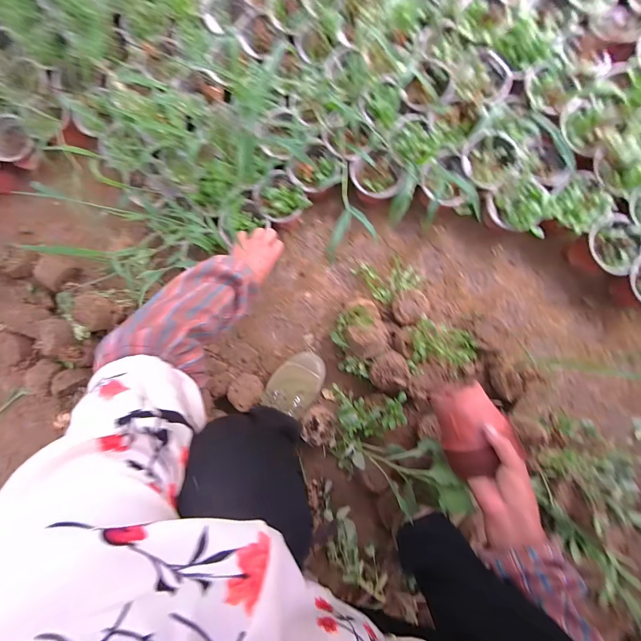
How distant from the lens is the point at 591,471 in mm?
483

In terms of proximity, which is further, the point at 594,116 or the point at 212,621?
the point at 594,116

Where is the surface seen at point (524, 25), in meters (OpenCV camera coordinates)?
(0.382, -0.551, 0.569)

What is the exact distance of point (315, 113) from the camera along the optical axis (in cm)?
56.6

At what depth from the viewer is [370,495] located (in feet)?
1.923

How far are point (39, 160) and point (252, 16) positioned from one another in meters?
0.549

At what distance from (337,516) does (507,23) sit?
98.8cm

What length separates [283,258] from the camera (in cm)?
64.8

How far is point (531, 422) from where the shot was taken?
49.9cm

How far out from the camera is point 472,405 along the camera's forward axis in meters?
0.418

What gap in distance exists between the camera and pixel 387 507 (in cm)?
56.4

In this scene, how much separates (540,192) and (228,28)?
2.300 ft

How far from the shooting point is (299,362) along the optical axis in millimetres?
606

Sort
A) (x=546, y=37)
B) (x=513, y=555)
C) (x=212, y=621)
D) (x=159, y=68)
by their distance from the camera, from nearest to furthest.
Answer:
1. (x=212, y=621)
2. (x=513, y=555)
3. (x=546, y=37)
4. (x=159, y=68)

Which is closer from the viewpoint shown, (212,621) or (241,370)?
(212,621)

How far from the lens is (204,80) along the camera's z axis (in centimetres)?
62.4

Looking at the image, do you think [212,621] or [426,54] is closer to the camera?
[212,621]

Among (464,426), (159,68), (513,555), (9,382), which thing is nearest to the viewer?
(513,555)

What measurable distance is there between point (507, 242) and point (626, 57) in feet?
1.216

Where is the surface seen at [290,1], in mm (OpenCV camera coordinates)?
(-59, -633, 604)

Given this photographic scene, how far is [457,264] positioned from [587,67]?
1.339 ft

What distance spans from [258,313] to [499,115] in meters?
0.600

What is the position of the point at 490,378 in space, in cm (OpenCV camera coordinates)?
(32.6, 11.0, 58.3)
